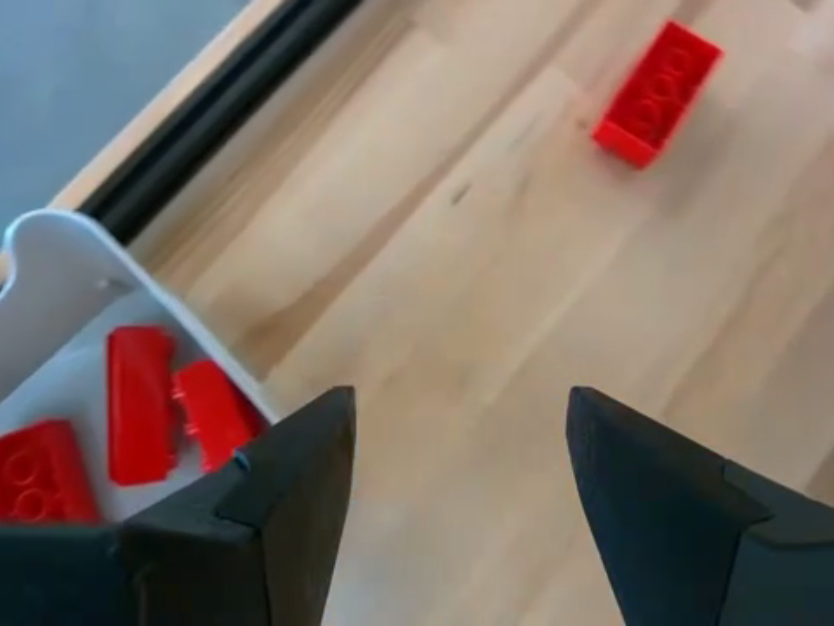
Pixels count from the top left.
**For my lab report, what is the width of the red block near (652, 101)? I need it in m. Format: JSON**
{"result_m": 0.031}

**Depth to the red block near (652, 101), please. I need it in m. Format: JSON**
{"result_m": 0.266}

**How much length does the red block near (652, 101) have? I need it in m. Format: JSON**
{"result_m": 0.068}

